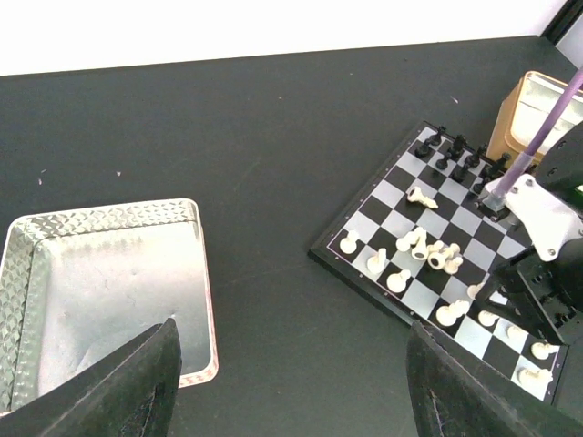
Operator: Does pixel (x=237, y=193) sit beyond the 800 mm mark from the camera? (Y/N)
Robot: N.
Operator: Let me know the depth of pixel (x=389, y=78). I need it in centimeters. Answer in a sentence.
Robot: The z-distance from the camera to pixel (x=389, y=78) is 58.4 cm.
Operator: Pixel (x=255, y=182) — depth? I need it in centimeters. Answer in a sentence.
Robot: Along the camera's viewing axis, pixel (x=255, y=182) is 44.4 cm out.
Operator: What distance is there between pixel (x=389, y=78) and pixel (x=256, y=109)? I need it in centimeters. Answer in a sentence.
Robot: The straight-line distance between pixel (x=389, y=78) and pixel (x=256, y=109) is 23.5 cm.
